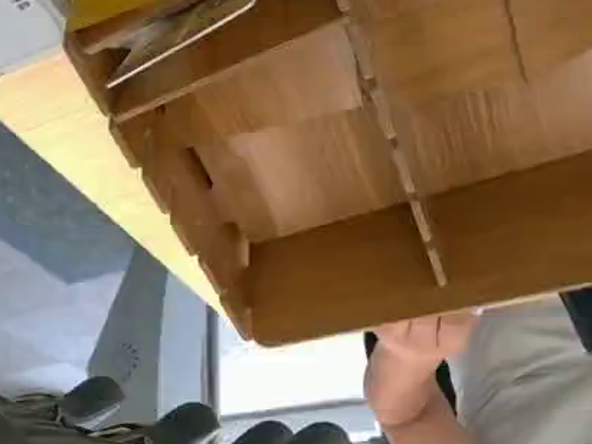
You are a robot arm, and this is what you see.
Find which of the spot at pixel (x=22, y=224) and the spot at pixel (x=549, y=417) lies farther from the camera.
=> spot at pixel (x=22, y=224)
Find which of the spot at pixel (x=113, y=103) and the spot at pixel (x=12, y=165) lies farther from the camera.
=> spot at pixel (x=12, y=165)
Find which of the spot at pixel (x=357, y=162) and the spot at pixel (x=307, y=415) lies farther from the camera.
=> spot at pixel (x=307, y=415)
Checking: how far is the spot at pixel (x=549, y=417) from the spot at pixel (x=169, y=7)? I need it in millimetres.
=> 735
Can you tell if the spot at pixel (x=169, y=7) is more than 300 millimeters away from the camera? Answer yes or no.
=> no
